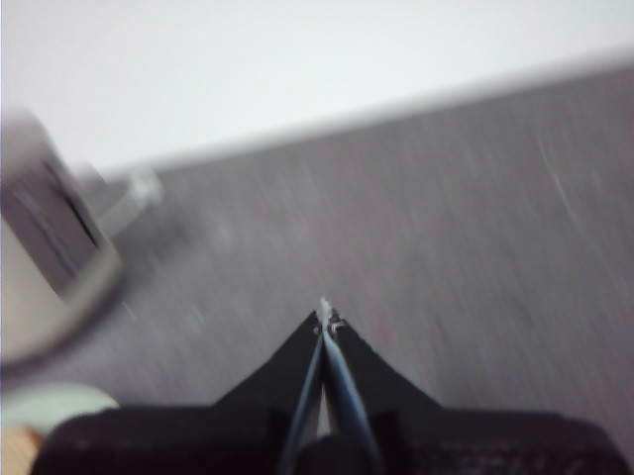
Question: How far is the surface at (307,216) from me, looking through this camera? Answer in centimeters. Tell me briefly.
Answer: The depth of the surface at (307,216) is 49.9 cm.

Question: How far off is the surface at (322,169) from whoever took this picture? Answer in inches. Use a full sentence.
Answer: Along the camera's viewing axis, the surface at (322,169) is 23.8 in out.

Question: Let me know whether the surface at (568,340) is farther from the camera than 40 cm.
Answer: No.

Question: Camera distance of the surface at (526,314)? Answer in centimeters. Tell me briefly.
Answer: The depth of the surface at (526,314) is 29.9 cm.

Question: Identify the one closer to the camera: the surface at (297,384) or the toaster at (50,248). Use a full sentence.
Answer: In this photo, of the surface at (297,384) and the toaster at (50,248), the one closer to the camera is the surface at (297,384).

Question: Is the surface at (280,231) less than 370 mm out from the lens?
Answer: No.

